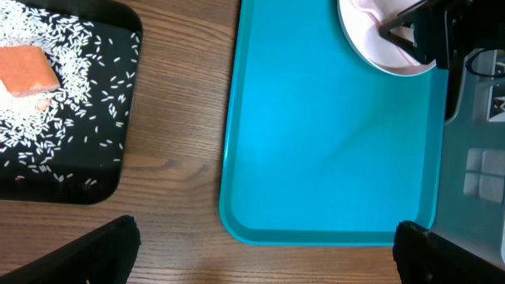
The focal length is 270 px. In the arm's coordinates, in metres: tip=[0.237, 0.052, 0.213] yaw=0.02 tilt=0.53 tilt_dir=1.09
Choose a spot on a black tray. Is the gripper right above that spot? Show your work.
Black tray: at (87, 160)
Going straight down, the gripper lands at: (213, 164)
Error right in the image ≈ -0.127 m
Error up in the image ≈ 0.007 m
Image right, in the arm's axes = (cos(yaw), sin(yaw)) = (cos(0.02), sin(0.02)) = (1.000, 0.020)
Image up, in the arm's axes = (-sin(yaw), cos(yaw)) = (-0.020, 1.000)
Move = error right · image right + error up · image up = -0.127 · (1.000, 0.020) + 0.007 · (-0.020, 1.000) = (-0.127, 0.004) m
New position = tip + move = (0.237, 0.052) + (-0.127, 0.004) = (0.110, 0.056) m
Distance to move = √((-0.127)² + 0.004²) = 0.127 m
Lined up (within 0.02 m)? 0.127 ≥ 0.02, so no
